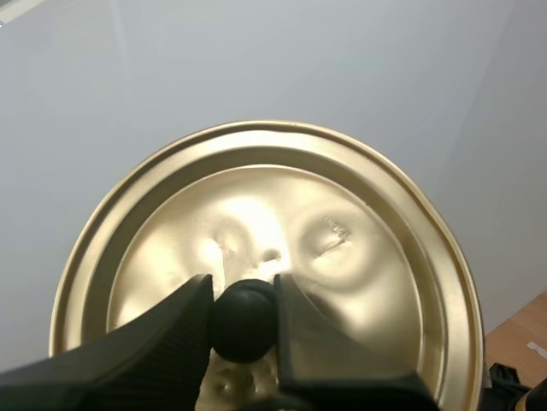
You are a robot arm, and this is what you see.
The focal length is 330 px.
The z-distance from the camera to the surface at x=125, y=32 is 13.7 inches.
The surface at x=298, y=39 is more remote from the camera than the lid at x=342, y=258 by 10.6 inches.
Of the surface at x=272, y=191 and the surface at x=78, y=36, the lower depth value goes to the surface at x=272, y=191.
Looking at the surface at x=308, y=207 and the surface at x=502, y=213, the one further back is the surface at x=502, y=213.
From the lid at x=342, y=258 to the surface at x=308, y=207 it is 1.0 inches.
The surface at x=170, y=266 has a depth from the camera of 5.5 inches.
The 3D distance between the surface at x=272, y=191 and the surface at x=298, y=39 comes to 12.8 inches.
